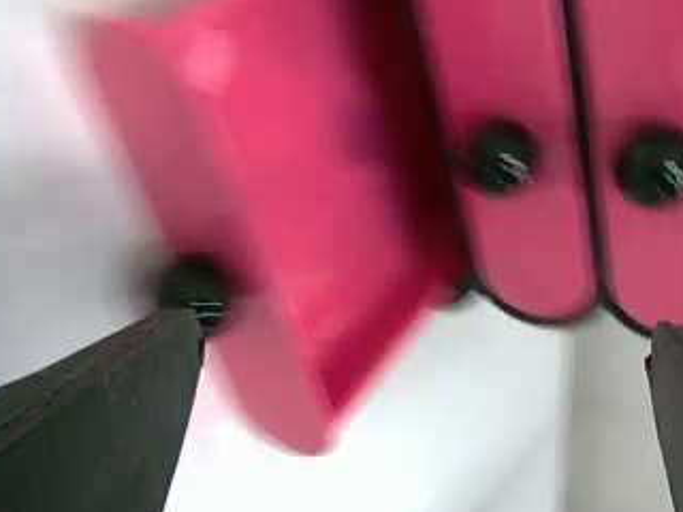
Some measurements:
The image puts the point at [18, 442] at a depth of 9.6 centimeters.
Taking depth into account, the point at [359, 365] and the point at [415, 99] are 11.7 centimeters apart.
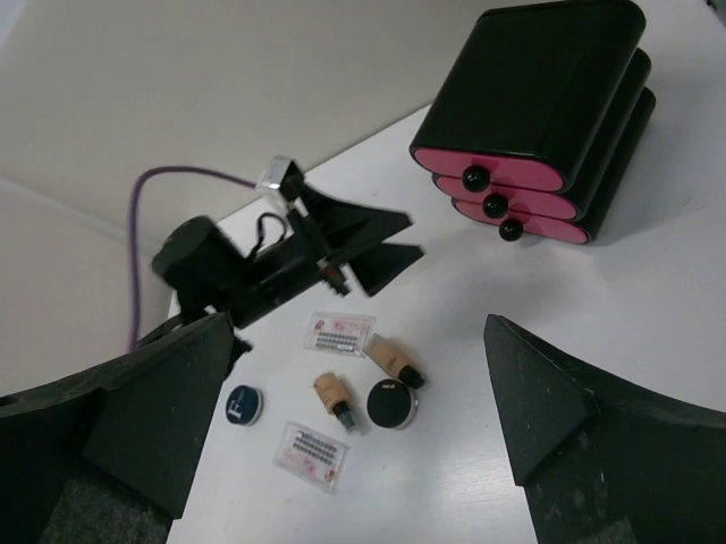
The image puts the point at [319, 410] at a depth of 66.1 centimeters.
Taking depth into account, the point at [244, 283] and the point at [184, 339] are 32.5 centimeters apart.
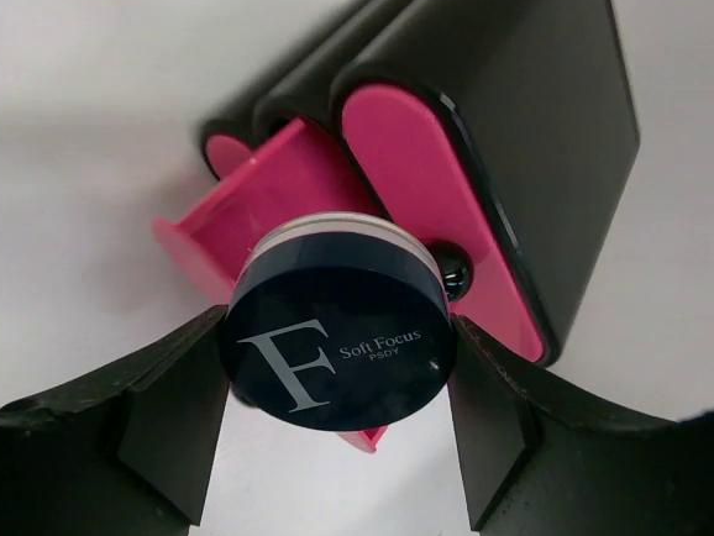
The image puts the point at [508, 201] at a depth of 21.1 centimeters.
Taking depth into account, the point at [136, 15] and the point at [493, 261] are 23.8 centimeters apart.
